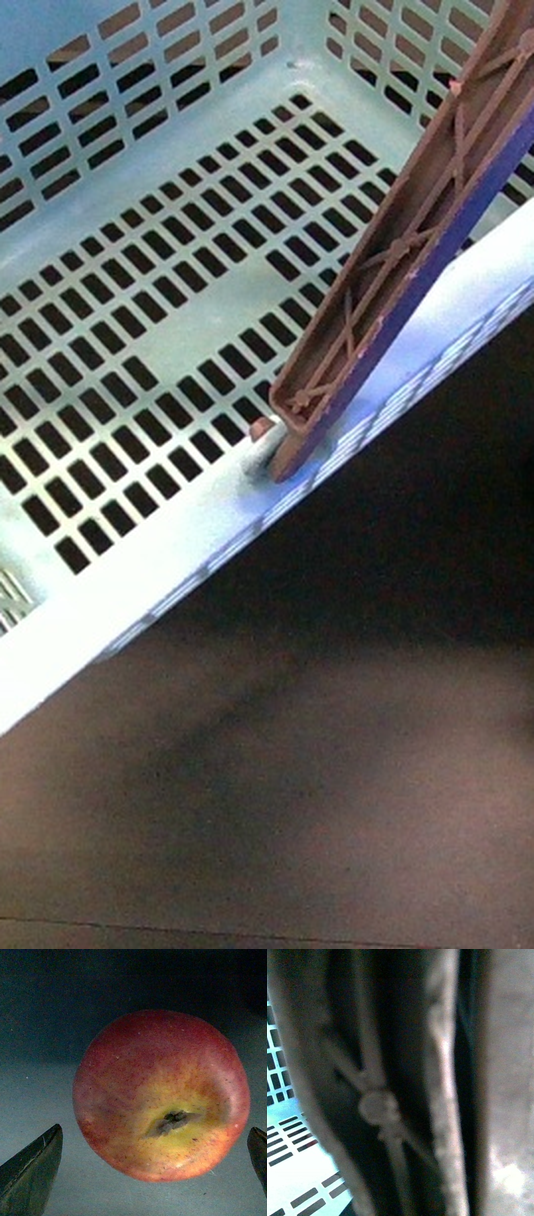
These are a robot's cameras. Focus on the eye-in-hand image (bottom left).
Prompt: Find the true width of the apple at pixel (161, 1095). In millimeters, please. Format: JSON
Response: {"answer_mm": 67}

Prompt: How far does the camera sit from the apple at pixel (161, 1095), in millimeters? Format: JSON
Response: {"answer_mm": 76}

